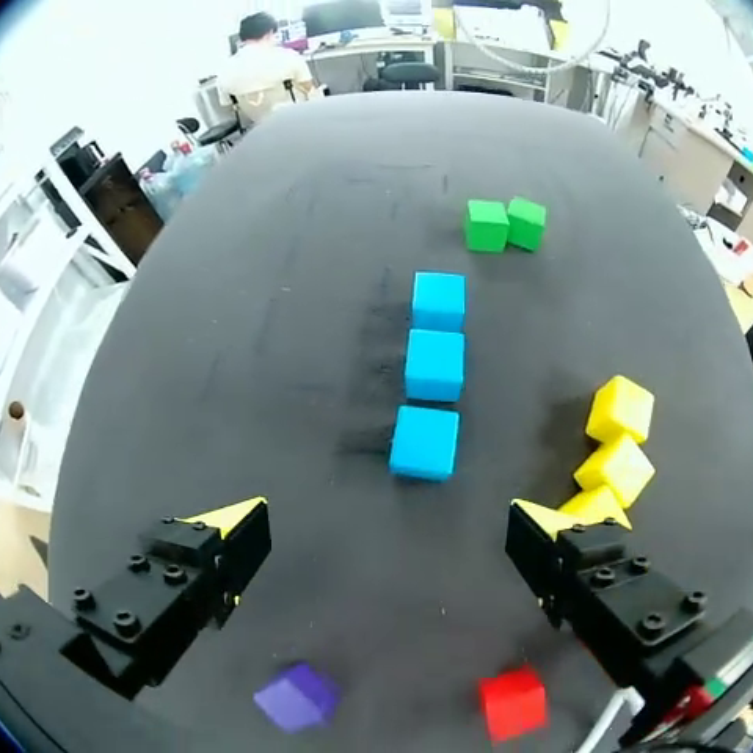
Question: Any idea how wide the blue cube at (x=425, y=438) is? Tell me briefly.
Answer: A gripper closing on the blue cube at (x=425, y=438) needs an opening of about 3 centimetres.

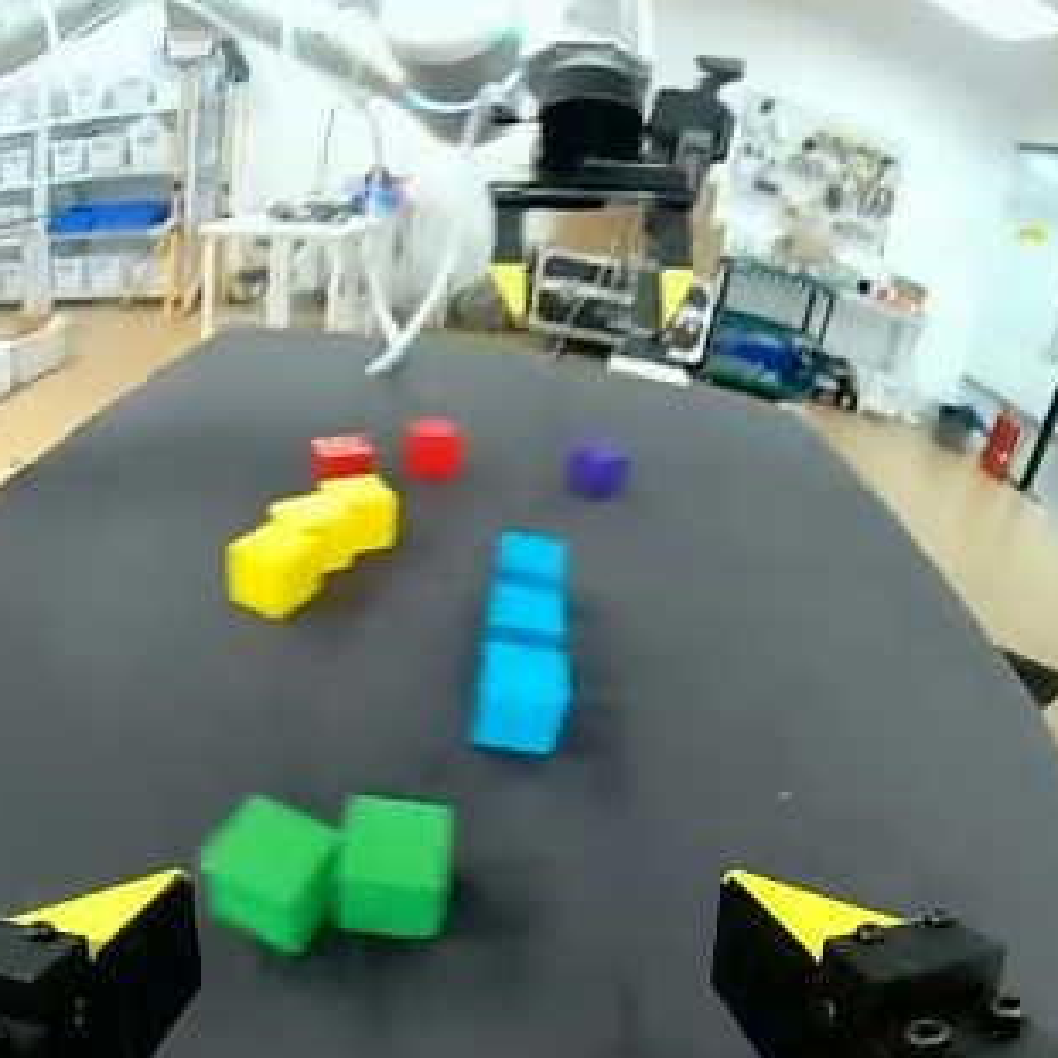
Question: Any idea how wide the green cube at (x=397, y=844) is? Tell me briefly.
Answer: A gripper closing on the green cube at (x=397, y=844) needs an opening of about 3 centimetres.

